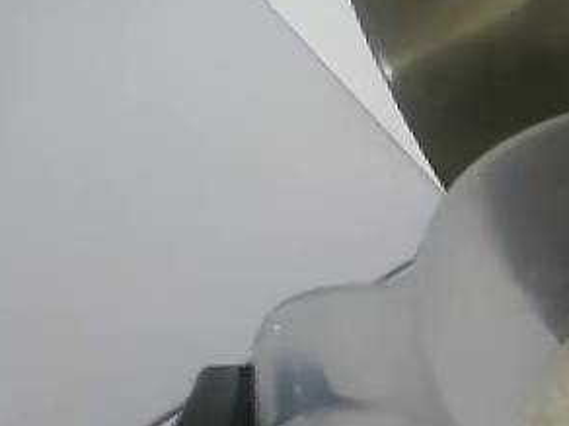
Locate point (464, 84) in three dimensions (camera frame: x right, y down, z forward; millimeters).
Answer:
(37, -26, 207)

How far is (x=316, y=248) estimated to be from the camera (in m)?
0.430

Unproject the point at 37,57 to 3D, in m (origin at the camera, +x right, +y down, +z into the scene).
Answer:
(-0.119, -0.075, 0.484)

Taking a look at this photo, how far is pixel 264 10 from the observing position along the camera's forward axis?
19.84 inches

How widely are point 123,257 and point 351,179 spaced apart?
107 mm

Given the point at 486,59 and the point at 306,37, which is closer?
the point at 486,59

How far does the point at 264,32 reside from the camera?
0.496 metres

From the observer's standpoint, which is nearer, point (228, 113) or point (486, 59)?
point (486, 59)

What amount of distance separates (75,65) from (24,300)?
12.7cm

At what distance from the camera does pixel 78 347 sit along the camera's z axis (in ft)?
1.322

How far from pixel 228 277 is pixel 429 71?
0.746 ft

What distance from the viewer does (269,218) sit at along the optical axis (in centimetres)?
43.7

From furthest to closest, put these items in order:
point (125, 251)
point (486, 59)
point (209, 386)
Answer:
point (125, 251) > point (486, 59) > point (209, 386)

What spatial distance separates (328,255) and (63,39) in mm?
175

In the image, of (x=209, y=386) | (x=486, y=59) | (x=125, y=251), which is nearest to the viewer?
(x=209, y=386)

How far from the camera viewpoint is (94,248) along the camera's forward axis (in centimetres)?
42.8

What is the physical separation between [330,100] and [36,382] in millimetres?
187

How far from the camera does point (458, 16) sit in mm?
206

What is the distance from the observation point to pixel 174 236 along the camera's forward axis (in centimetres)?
43.1

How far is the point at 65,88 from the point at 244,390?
0.385 meters

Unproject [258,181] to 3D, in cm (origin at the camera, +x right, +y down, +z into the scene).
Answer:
(-1.2, -1.4, 44.7)

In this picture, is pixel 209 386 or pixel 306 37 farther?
pixel 306 37

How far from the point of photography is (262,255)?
42.7 cm
